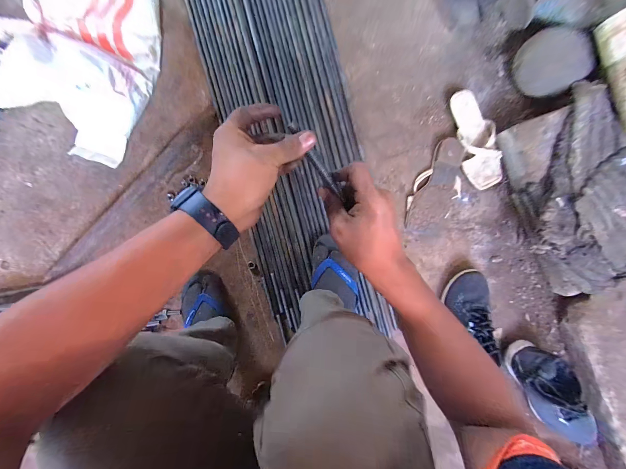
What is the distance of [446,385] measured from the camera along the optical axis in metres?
0.301

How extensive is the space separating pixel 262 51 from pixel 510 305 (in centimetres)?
90.4

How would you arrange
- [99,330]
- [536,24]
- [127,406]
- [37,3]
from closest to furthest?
[99,330]
[127,406]
[37,3]
[536,24]

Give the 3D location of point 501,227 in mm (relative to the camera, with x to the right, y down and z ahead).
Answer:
(483, -17, 681)

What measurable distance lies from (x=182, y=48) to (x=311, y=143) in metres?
0.642

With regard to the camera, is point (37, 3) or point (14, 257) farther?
point (14, 257)

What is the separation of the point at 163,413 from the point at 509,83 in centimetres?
96.2

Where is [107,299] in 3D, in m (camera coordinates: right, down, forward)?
(-0.150, 0.047, 0.194)

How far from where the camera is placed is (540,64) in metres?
0.639

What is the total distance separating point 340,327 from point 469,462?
7.88 inches

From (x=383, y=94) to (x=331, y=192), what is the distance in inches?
20.55

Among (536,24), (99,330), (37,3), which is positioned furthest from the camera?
(536,24)

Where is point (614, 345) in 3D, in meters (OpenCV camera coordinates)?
(0.673, 0.249, 0.594)

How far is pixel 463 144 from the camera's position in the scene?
66.0 cm

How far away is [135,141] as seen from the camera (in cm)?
66.5

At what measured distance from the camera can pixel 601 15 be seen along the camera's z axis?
0.588 meters

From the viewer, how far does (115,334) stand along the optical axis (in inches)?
8.22

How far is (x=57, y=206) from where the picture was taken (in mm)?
662

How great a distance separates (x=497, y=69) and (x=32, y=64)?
40.98 inches

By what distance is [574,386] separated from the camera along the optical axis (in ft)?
1.920

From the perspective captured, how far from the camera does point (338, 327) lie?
0.244 metres

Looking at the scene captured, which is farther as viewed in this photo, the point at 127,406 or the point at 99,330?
the point at 127,406

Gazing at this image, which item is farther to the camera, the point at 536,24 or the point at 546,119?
the point at 536,24
